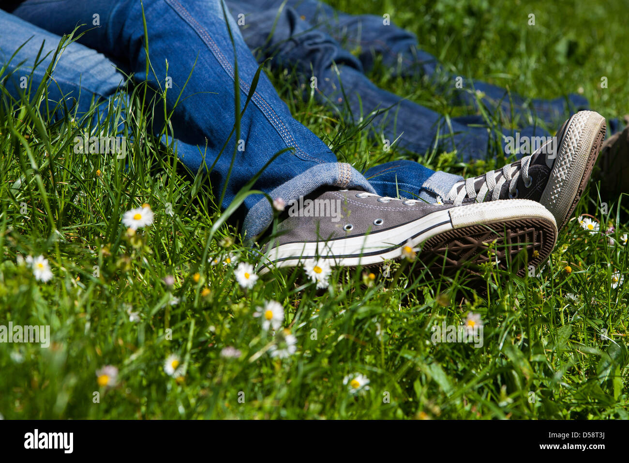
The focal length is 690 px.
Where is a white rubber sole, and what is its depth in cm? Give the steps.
Position in the image: (404, 234)
Endpoints: (261, 270), (543, 207)
Size in the image = sqrt((543 - 261)^2 + (270 - 207)^2) = 289 px
Actual size: about 26.7 cm
Depth = focal length * actual size / size in the image = 690 * 26.7 / 289 = 63.7 cm
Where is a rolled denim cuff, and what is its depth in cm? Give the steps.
Position in the image: (302, 189)
Endpoints: (242, 225), (352, 167)
Size in the image = sqrt((352 - 242)^2 + (225 - 167)^2) = 124 px
Actual size: about 12.3 cm
Depth = focal length * actual size / size in the image = 690 * 12.3 / 124 = 68.4 cm
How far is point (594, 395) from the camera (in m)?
0.587
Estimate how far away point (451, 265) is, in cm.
64.3
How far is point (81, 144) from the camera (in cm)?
68.0
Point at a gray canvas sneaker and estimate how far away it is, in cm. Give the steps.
Position in the image: (410, 230)
Endpoints: (277, 232), (556, 232)
Size in the image = 556 - 277 = 279 px
Actual size: about 26.0 cm
Depth = focal length * actual size / size in the image = 690 * 26.0 / 279 = 64.3 cm
